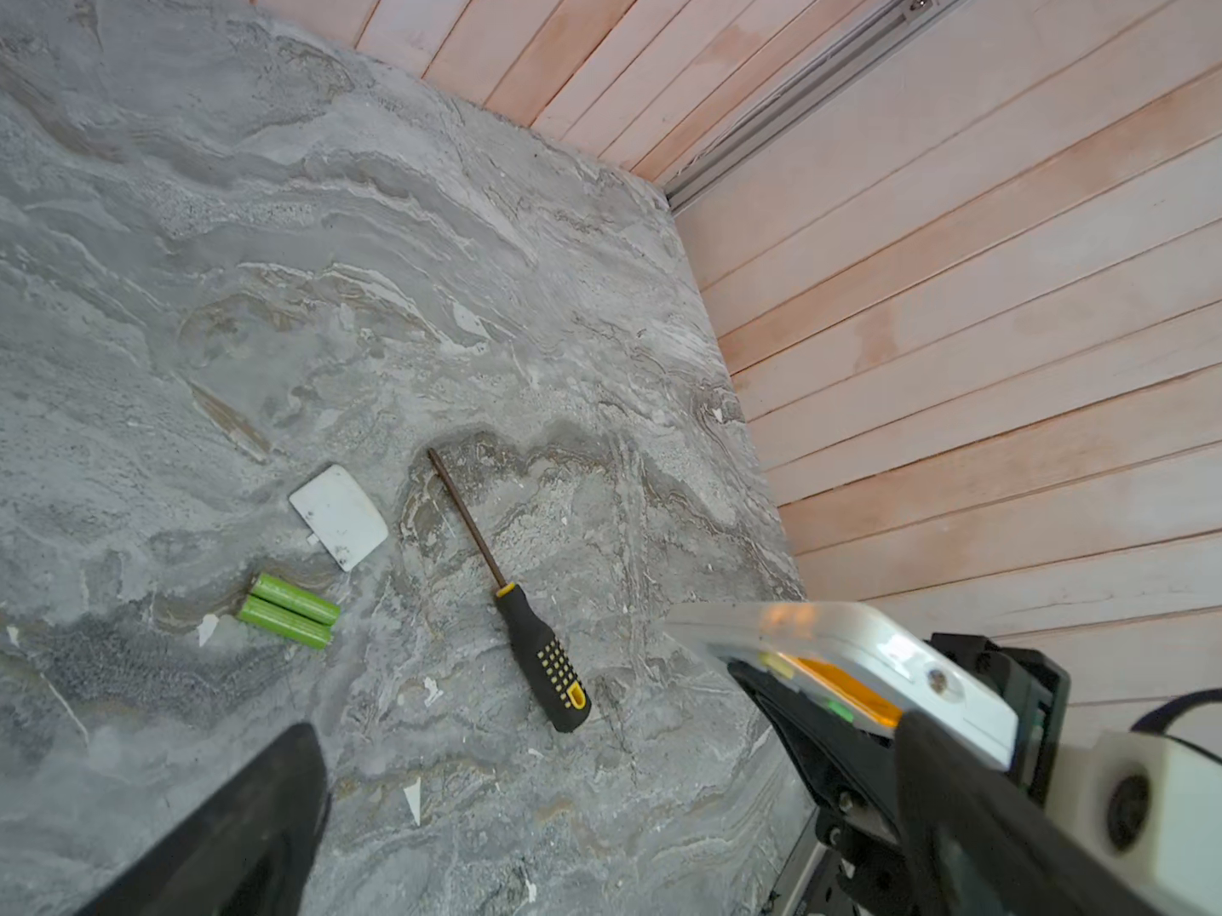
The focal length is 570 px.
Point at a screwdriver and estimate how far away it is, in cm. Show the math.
Location: (540, 655)
Endpoints: (433, 449), (576, 727)
Apparent span = sqrt((576 - 433)^2 + (727 - 449)^2) = 313 px
Physical span ≈ 18.8 cm
Distance = focal length * physical span / apparent span = 570 * 18.8 / 313 = 34.2 cm
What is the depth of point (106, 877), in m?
0.211
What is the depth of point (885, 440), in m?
0.710
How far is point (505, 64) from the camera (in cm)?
54.6
